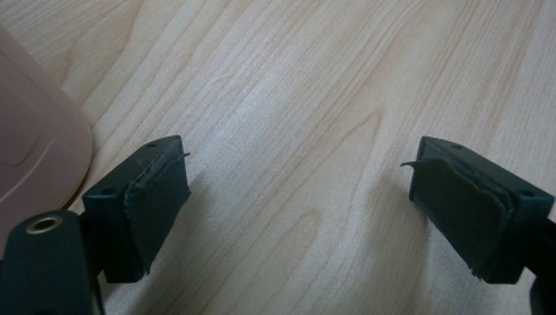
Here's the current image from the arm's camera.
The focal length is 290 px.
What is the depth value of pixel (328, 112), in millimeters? Close to 116 mm.
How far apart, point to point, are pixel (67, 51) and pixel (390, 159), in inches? About 5.9 in apart.
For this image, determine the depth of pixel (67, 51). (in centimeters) Roughly 13.0 cm from the viewpoint.
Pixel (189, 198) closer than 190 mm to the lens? yes
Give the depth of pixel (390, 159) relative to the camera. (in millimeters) It's 108 mm away.
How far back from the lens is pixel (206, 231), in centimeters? 9.7 cm, roughly.
